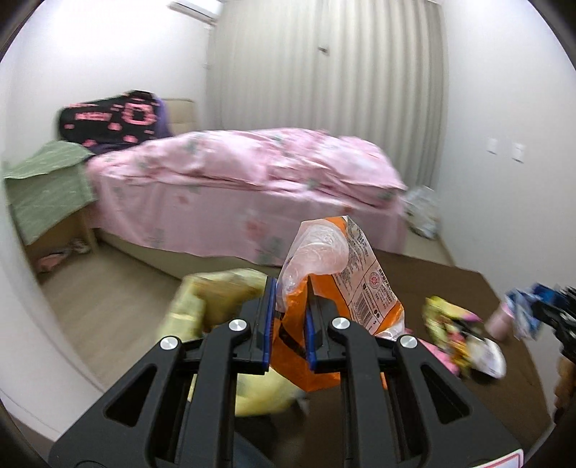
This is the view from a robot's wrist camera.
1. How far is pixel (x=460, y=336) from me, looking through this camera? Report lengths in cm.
25.1
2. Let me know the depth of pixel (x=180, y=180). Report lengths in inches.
29.2
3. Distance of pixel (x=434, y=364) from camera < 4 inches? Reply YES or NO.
YES.
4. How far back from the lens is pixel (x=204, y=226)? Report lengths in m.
0.794
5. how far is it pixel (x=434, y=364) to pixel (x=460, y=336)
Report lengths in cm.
34.7
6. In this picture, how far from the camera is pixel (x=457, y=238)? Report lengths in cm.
130.7
